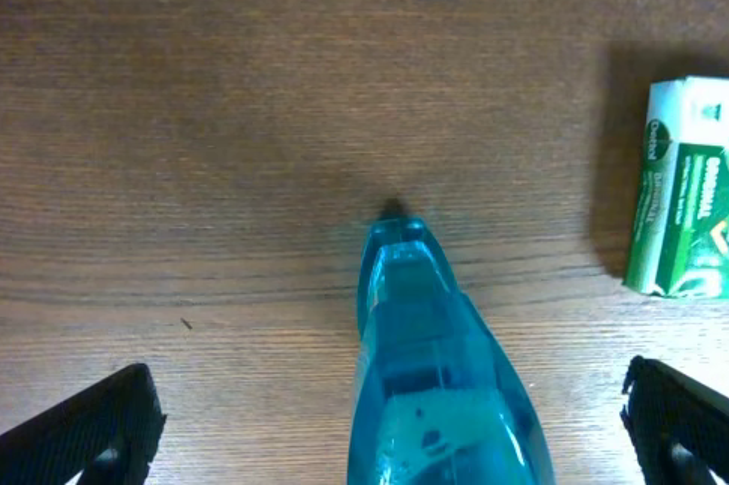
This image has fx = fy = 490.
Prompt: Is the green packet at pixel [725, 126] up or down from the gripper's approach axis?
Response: up

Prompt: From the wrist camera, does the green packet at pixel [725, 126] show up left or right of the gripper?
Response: right

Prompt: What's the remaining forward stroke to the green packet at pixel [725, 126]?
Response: about 10.8 cm

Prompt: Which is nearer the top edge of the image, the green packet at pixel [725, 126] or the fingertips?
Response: the green packet at pixel [725, 126]

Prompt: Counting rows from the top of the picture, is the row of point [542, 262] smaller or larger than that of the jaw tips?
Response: smaller

